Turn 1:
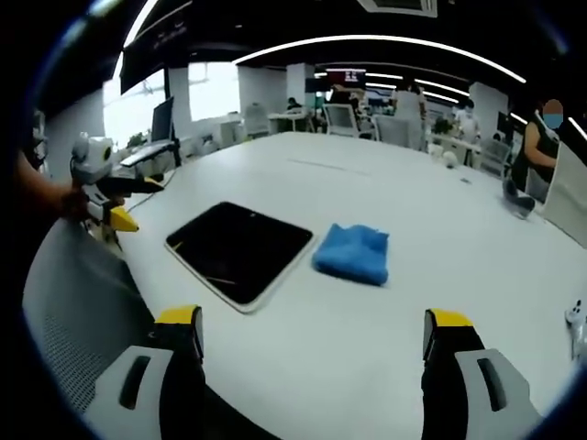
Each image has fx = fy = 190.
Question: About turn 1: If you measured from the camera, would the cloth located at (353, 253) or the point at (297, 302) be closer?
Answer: The point at (297, 302)

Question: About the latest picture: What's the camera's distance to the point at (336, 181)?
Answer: 48.0 cm

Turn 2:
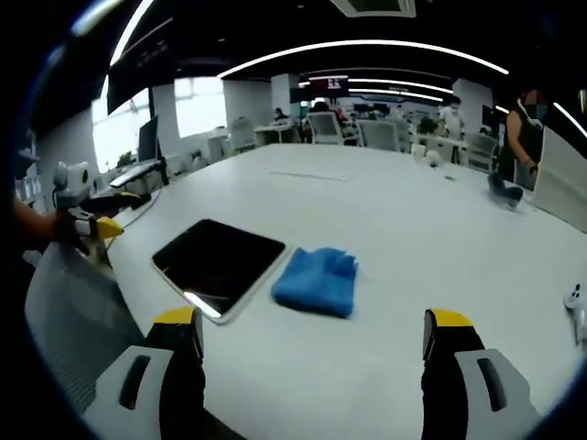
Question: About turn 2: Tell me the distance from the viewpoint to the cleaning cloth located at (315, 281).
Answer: 21.6 cm

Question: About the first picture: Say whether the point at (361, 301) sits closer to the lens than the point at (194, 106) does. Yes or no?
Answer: Yes

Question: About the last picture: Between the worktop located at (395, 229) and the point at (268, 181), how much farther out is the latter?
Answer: 25.2 cm

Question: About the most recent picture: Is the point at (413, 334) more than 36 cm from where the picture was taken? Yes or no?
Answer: No

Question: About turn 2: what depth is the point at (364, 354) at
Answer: 15.1 cm

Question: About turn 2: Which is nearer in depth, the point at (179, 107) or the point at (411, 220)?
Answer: The point at (411, 220)

